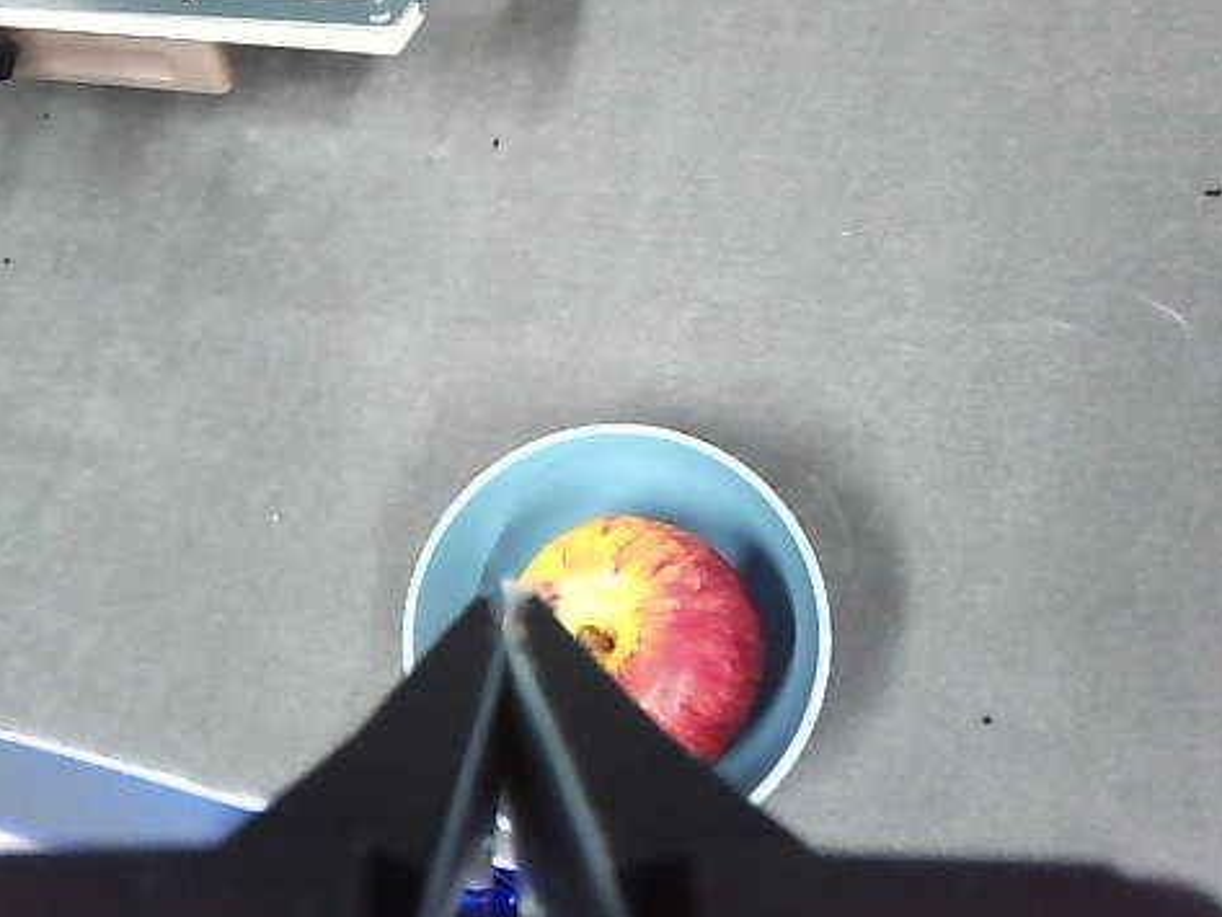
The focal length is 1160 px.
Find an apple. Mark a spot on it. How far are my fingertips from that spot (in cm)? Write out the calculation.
Where the fingertips would meet: pixel (510, 623), depth ≈ 13.4 cm
Apple: pixel (636, 585), depth ≈ 31.7 cm
Ahead = object depth − fingertip depth = 31.7 − 13.4 = 18.3 cm
Right of the fingertips ≈ 3.4 cm
Down from the fingertips ≈ 2.5 cm
Total distance = √(ahead² + right² + down²) = √(18.3² + 3.4² + 2.5²) = 18.8 cm
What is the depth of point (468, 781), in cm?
9.2
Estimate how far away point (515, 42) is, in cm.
47.1
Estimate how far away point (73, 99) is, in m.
0.52
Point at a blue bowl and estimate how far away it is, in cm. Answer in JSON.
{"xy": [569, 479], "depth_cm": 36.6}
